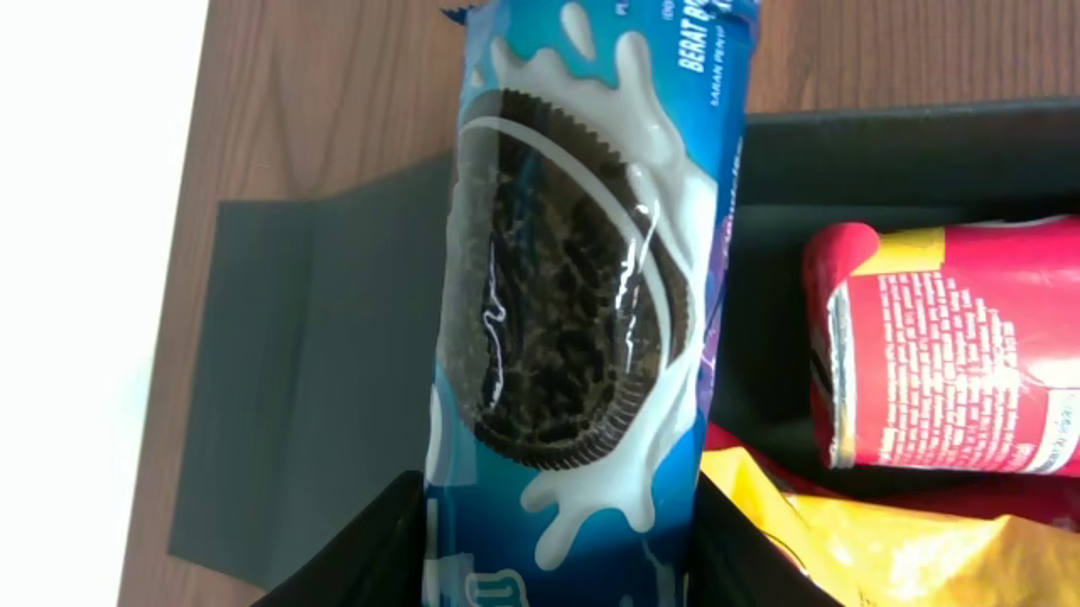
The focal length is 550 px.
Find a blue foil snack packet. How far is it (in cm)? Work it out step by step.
Position in the image: (604, 85)
Edge pixels: (445, 293), (719, 310)
Size in the image = sqrt((719 - 445)**2 + (310 - 293)**2) = 275 px
True size ~ 3.8 cm
Depth = focal length * true size / size in the image = 550 * 3.8 / 275 = 7.6 cm
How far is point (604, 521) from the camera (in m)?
0.072
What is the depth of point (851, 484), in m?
0.183
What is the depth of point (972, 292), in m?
0.123
